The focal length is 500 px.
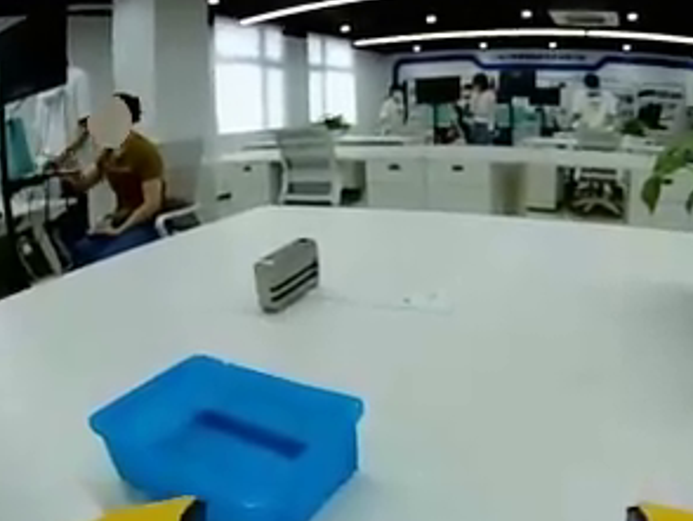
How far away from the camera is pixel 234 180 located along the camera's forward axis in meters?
3.475

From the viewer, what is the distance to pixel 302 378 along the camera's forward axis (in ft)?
1.505

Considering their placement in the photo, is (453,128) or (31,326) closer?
(31,326)

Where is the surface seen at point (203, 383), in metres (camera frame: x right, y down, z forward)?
(-0.119, 0.099, 0.391)

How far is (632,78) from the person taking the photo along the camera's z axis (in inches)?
172.78

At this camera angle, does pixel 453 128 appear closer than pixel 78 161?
No

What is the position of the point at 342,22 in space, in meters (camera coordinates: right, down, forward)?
(-0.102, -2.744, 5.303)

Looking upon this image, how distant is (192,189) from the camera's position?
7.812 ft

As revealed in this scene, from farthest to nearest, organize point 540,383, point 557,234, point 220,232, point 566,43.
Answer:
point 566,43, point 220,232, point 557,234, point 540,383

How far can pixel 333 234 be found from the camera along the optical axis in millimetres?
1015

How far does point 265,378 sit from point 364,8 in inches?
224.46

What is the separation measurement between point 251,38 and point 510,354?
5652 millimetres

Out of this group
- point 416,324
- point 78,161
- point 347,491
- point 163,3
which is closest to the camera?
point 347,491

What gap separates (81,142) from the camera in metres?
2.240

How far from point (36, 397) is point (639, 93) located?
5.536 m

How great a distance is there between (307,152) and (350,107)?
2.700m

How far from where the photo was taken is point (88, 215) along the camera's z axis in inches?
89.87

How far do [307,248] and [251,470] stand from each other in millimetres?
383

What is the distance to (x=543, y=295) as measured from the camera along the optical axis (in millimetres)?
611

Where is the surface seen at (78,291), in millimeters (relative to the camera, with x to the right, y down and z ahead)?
(-455, 49, 758)

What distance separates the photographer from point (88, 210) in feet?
7.522

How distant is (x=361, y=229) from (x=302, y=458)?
31.42 inches

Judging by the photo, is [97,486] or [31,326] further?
[31,326]
